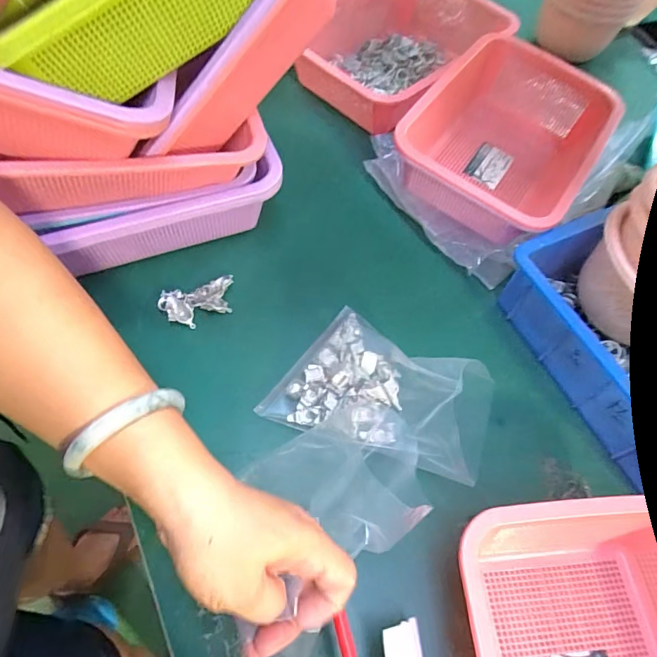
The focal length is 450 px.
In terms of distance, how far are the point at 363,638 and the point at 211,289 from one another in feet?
1.134

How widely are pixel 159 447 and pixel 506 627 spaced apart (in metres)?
0.315

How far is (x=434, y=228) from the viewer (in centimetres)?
54.0

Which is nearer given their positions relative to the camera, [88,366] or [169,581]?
[88,366]

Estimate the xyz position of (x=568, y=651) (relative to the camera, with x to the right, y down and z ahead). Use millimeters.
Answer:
(183, 246, 347)

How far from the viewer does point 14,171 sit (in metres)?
0.346

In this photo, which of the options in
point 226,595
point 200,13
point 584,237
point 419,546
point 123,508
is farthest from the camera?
point 123,508

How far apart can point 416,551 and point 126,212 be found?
15.58 inches

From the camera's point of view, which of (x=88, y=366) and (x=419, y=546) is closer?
(x=88, y=366)

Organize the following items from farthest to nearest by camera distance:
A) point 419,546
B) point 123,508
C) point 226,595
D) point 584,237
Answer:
point 123,508
point 584,237
point 419,546
point 226,595

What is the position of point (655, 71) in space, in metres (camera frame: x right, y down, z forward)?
(0.559, -0.440, 0.778)

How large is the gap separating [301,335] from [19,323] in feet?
0.916

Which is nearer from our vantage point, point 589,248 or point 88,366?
point 88,366

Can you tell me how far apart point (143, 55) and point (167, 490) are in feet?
1.033

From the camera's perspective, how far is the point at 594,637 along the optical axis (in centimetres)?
35.3

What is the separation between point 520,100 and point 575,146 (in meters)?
0.102

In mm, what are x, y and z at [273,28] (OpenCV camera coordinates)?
(-43, -239, 362)

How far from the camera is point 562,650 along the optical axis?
347mm

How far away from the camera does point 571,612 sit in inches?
14.25

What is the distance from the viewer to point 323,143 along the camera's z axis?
2.141ft

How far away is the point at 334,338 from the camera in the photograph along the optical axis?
1.500 ft

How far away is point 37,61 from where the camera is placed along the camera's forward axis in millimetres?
308

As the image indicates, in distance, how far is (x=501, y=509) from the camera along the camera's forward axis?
13.02 inches
